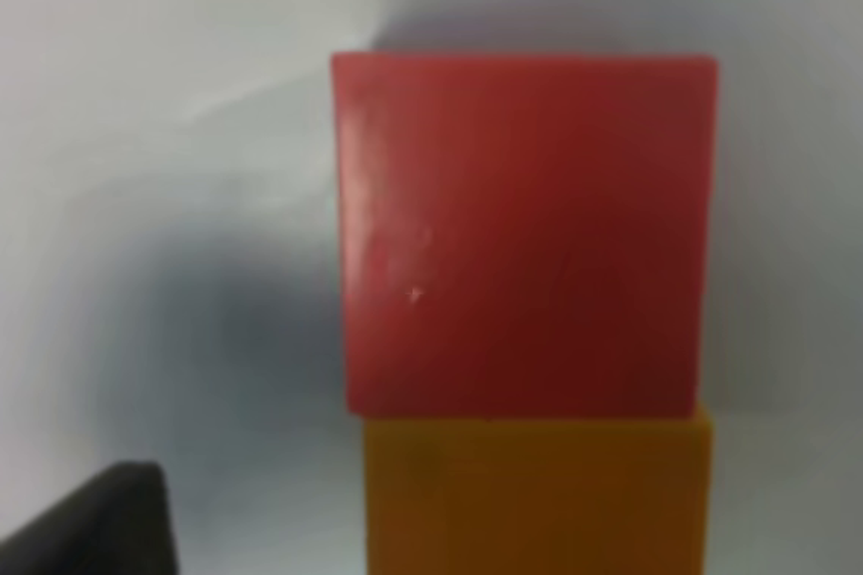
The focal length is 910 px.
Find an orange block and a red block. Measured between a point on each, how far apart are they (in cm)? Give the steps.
Orange block: pixel (534, 521), depth ≈ 9.9 cm
Red block: pixel (524, 231), depth ≈ 9.2 cm
Gap in the image plane ≈ 3.1 cm
Depth gap = 9.9 - 9.2 = 0.7 cm
Total distance = √(gap in the image plane² + depth gap²) = √(3.1² + 0.7²) = 3.2 cm
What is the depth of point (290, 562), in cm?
14.0
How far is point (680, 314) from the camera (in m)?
0.094
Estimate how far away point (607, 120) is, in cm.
9.0
